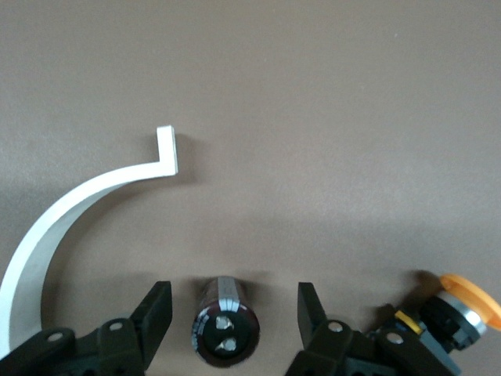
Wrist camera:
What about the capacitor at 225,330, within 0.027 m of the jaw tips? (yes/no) No.
